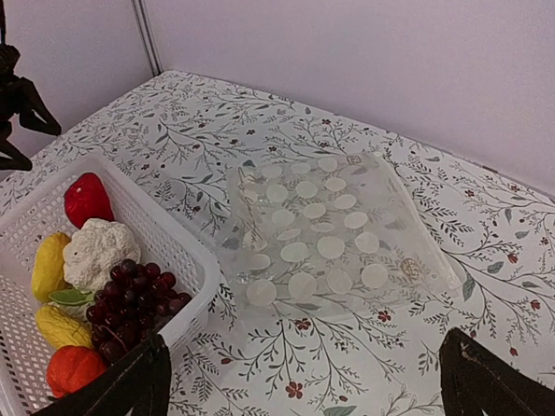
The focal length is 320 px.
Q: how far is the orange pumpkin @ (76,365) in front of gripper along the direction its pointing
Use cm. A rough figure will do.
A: Counting only the direction the gripper points, the orange pumpkin @ (76,365) is ahead of the jaw tips by 6cm.
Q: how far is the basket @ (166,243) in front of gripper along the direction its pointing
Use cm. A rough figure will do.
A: Counting only the direction the gripper points, the basket @ (166,243) is ahead of the jaw tips by 20cm.
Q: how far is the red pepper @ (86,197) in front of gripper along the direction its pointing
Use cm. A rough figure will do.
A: Counting only the direction the gripper points, the red pepper @ (86,197) is ahead of the jaw tips by 27cm.
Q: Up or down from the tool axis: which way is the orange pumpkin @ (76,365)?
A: In the tool frame, pointing straight at the orange pumpkin @ (76,365) requires the gripper to move down.
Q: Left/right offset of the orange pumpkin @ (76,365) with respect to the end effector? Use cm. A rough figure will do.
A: Compared with the fingertips, the orange pumpkin @ (76,365) sits off to the side by 21cm left.
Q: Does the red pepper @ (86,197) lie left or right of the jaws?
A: Relative to my fingers, the red pepper @ (86,197) is on my left.
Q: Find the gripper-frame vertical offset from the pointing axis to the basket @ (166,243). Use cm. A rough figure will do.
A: The gripper's vertical error to the basket @ (166,243), expressed in its own frame, is 10cm down.
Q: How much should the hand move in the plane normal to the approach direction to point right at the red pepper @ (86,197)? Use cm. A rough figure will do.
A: In gripper coordinates, pointing the fingers straight at the red pepper @ (86,197) calls for a shift of 29cm left and 8cm down.
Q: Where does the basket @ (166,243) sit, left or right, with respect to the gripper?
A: The basket @ (166,243) lies to the gripper's left.
